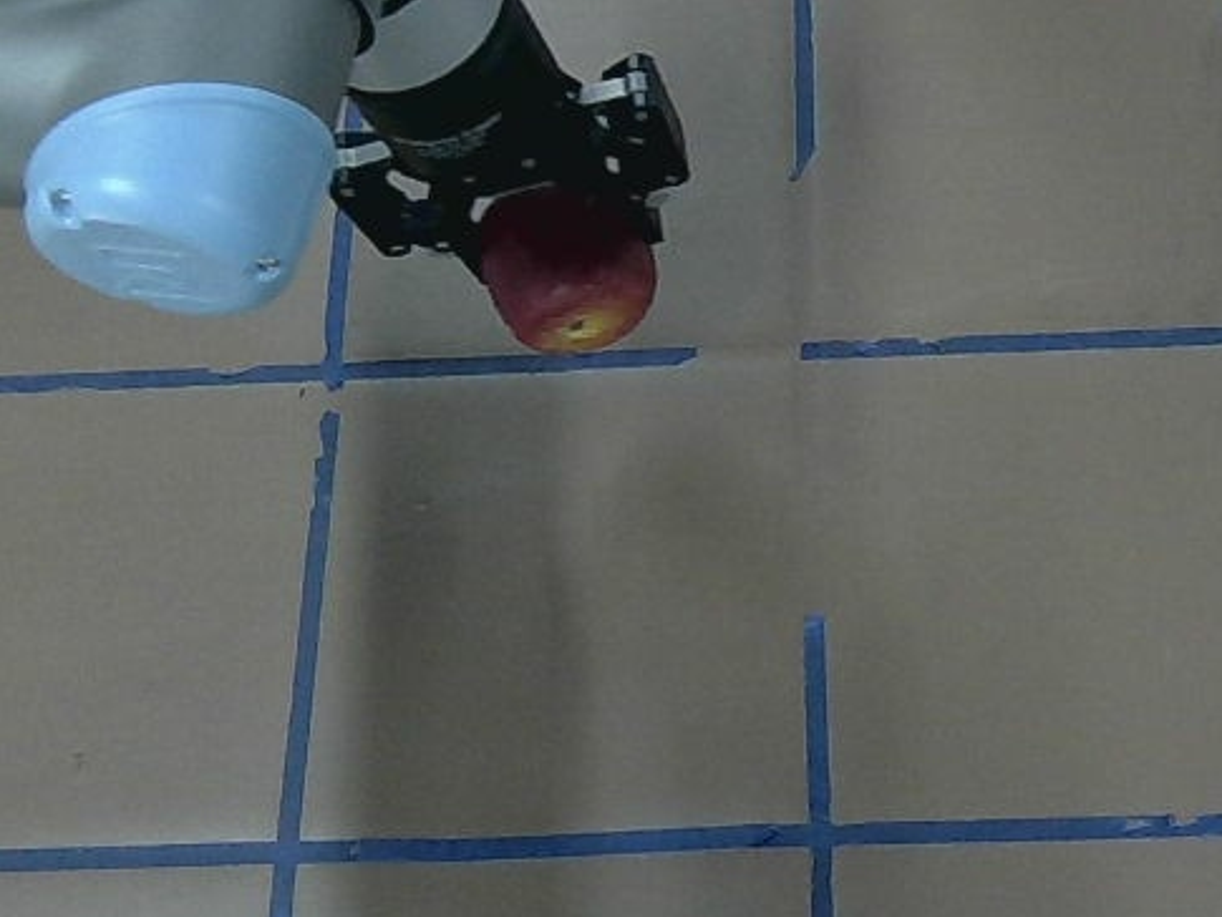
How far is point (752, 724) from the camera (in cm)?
80.6
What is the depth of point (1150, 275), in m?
0.89
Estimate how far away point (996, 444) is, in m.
0.86
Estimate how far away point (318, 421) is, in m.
0.88
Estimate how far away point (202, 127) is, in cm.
47.5
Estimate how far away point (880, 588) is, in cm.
83.1
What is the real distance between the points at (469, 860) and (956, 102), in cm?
46.2
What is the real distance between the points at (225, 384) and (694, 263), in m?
0.25
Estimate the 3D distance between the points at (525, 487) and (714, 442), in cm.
9.6
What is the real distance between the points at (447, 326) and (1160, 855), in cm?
43.3
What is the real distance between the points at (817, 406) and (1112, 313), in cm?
15.6
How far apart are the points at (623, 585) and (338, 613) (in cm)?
13.8
